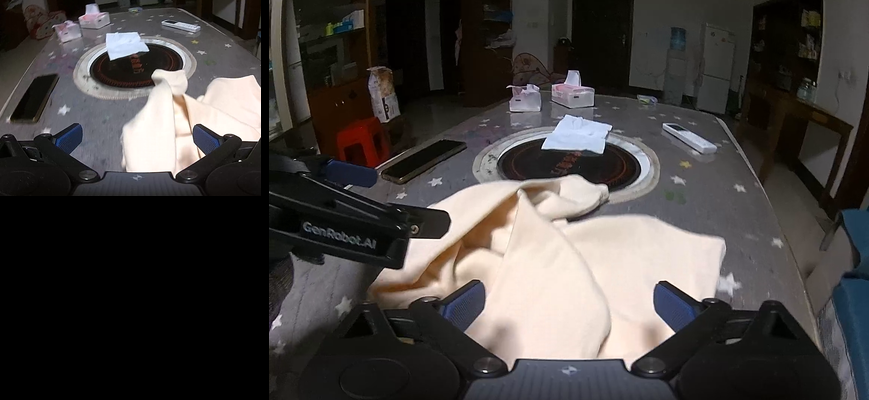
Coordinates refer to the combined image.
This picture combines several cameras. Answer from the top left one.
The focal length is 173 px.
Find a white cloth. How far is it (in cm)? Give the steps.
Location: (125, 45)
Edges: (105, 47), (140, 39)
Span in pixels = sqrt((140 - 105)**2 + (47 - 39)**2) = 36 px
Actual span ~ 11.6 cm
Depth = focal length * actual span / span in pixels = 173 * 11.6 / 36 = 55.7 cm
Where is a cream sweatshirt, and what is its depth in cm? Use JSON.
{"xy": [211, 112], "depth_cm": 22.6}
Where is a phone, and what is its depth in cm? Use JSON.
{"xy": [35, 98], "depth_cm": 33.4}
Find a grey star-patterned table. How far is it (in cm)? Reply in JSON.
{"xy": [100, 110], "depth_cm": 30.6}
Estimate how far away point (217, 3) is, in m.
2.56
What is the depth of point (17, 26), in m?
2.96
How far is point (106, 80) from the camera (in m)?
0.39
